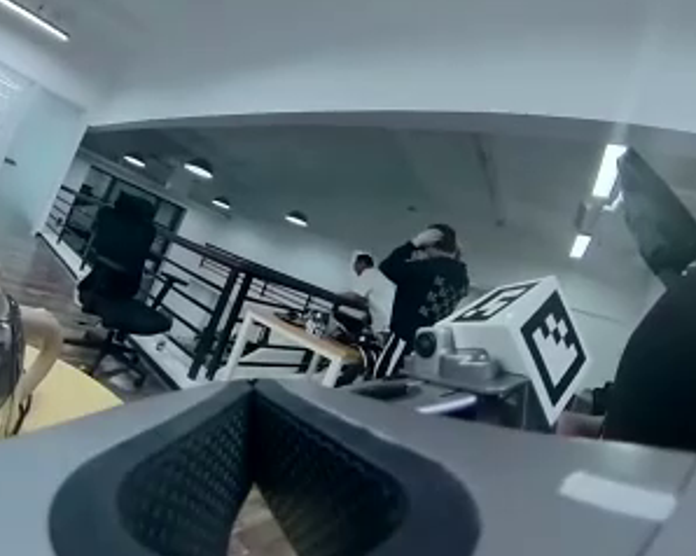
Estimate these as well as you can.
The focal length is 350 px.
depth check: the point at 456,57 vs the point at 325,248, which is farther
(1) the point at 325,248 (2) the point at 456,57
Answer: 1
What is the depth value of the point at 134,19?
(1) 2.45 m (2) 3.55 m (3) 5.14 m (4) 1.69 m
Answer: 2
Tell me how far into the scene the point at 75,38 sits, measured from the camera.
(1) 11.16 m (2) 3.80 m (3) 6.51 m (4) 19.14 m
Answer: 2
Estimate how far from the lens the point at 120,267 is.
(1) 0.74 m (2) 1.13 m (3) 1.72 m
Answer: 3
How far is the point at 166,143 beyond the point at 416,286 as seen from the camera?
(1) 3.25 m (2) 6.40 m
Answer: 1
